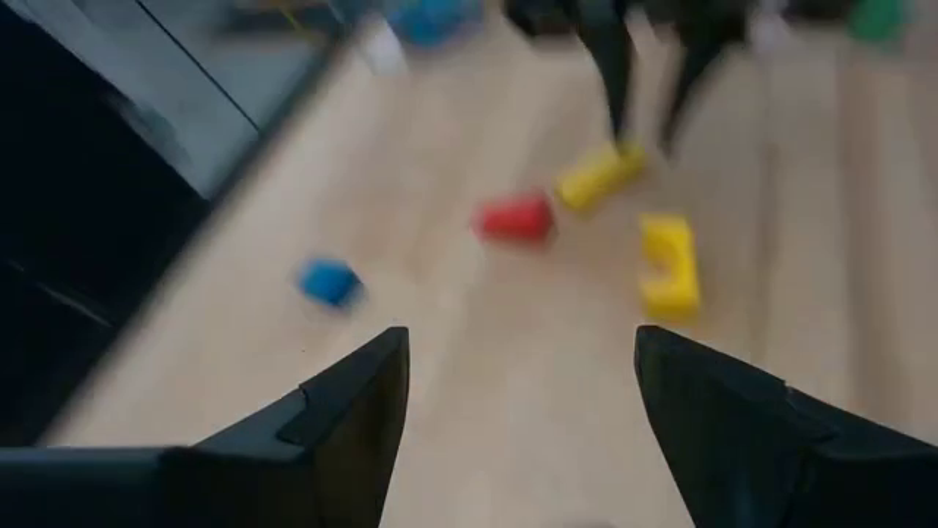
Starting at the blue block seen at column 330, row 283 in the picture, which direction, right or left, leads horizontally to the yellow block seen at column 597, row 178? Right.
Which direction should the yellow block seen at column 597, row 178 be nudged, right or left, to bring it sideways toward the blue block seen at column 330, row 283 in the picture? Left.
